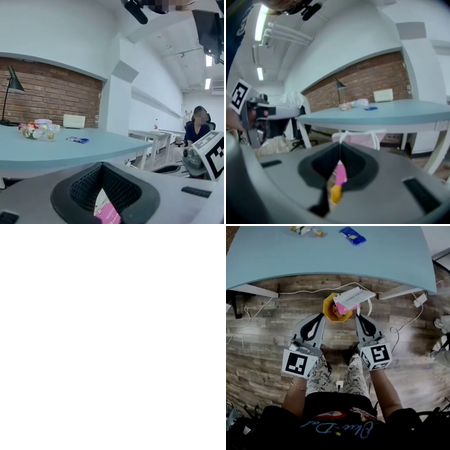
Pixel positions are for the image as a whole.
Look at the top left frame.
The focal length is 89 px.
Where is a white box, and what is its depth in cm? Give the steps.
Position in the image: (74, 121)
Endpoints: (63, 120), (84, 122)
Span in the image = sqrt((84 - 63)^2 + (122 - 120)^2) = 21 px
Actual span: about 19.7 cm
Depth = focal length * actual span / span in the image = 89 * 19.7 / 21 = 83.5 cm
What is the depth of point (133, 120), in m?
1.615
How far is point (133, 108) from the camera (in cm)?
160.2
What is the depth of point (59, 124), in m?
0.931
